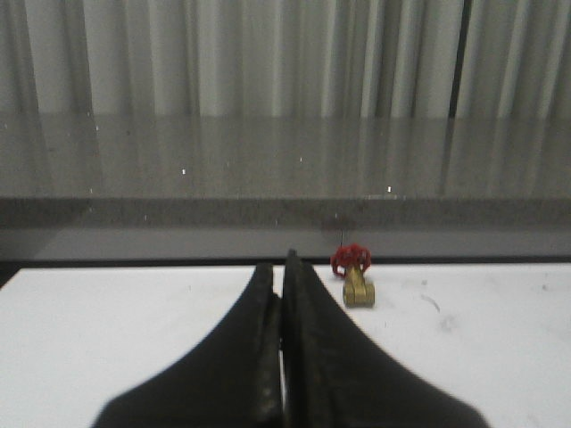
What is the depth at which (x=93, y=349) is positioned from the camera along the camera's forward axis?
1.376ft

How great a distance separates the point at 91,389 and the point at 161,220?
233 mm

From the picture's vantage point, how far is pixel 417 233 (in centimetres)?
59.1

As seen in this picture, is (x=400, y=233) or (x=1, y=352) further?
(x=400, y=233)

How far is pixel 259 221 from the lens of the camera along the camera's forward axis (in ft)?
1.88

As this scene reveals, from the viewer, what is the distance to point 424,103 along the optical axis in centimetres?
109.3

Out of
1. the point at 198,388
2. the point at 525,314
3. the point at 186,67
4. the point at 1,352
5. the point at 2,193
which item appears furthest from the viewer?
the point at 186,67

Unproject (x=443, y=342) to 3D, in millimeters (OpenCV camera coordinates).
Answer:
(157, 148, 439)

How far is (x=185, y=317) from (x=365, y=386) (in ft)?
1.43

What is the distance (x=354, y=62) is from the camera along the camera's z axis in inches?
39.50

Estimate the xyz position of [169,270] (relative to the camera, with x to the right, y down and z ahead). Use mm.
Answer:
(-151, 99, 569)

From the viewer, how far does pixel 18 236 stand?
56.2cm

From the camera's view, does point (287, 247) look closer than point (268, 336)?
No

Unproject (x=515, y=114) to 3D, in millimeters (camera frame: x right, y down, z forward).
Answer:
(595, -207, 1147)

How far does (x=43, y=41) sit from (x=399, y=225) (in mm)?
868

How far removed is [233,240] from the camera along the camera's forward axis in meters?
0.58

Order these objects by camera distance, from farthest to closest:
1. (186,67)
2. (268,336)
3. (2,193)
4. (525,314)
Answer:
(186,67) > (2,193) > (525,314) > (268,336)

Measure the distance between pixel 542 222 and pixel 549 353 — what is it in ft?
0.69

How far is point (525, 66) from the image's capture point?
43.68 inches

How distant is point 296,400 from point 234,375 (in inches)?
0.88

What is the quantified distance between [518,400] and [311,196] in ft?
1.00

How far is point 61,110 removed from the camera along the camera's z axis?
1.02 m
